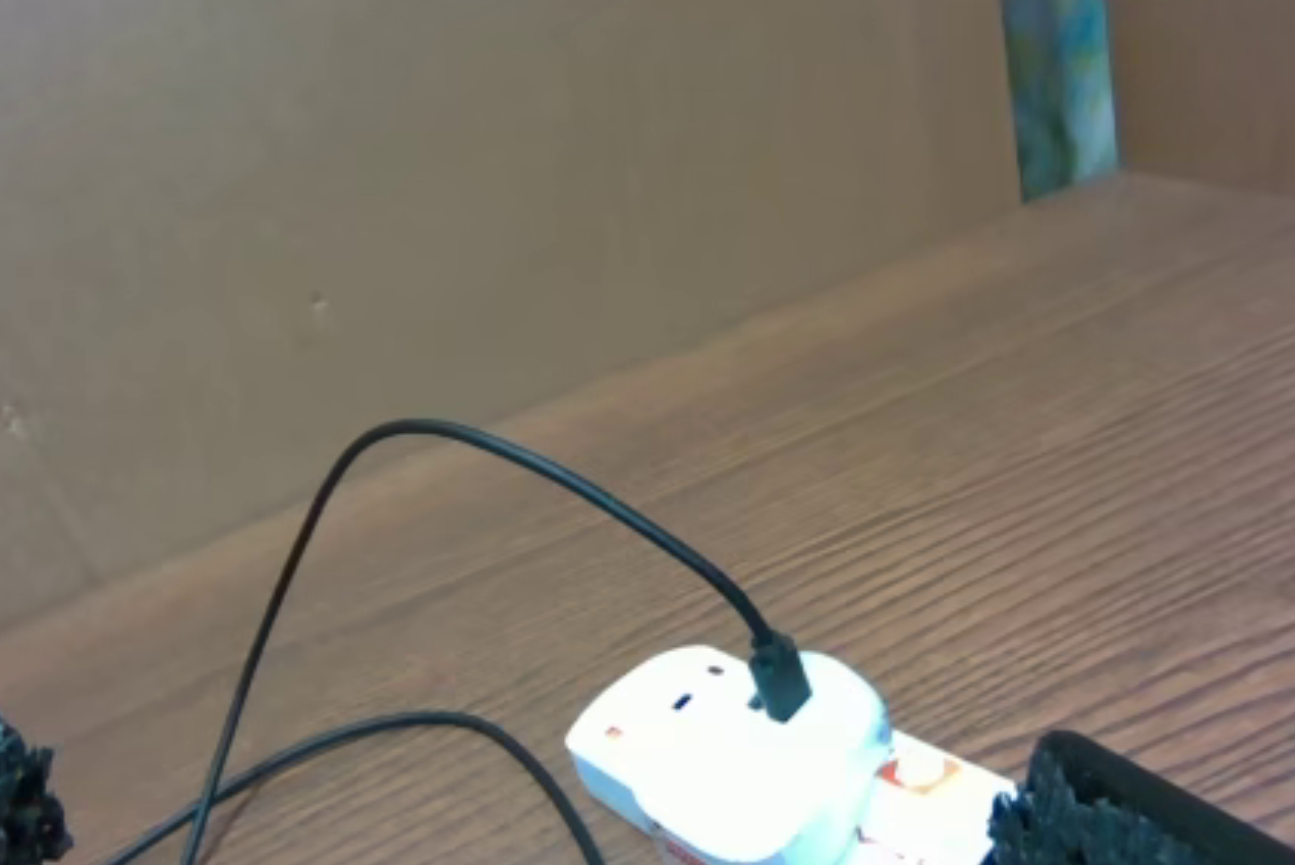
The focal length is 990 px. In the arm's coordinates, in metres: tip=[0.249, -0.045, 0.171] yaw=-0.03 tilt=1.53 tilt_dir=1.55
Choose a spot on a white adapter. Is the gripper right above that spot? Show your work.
White adapter: at (737, 756)
Where the gripper would land: below the picture
Offset right in the picture ≈ 0.008 m
Offset up in the picture ≈ 0.127 m
Picture right, in the arm's axes = (cos(yaw), sin(yaw)) = (cos(-0.03), sin(-0.03)) = (1.000, -0.030)
Picture up, in the arm's axes = (-sin(yaw), cos(yaw)) = (0.030, 1.000)
Move = offset right × picture right + offset up × picture up = 0.008 × (1.000, -0.030) + 0.127 × (0.030, 1.000) = (0.012, 0.127) m
New position = tip + move = (0.249, -0.045) + (0.012, 0.127) = (0.261, 0.082) m
Length of the move = √(0.012² + 0.127²) = 0.128 m
Lined up (within 0.02 m)? 0.128 ≥ 0.02, so no
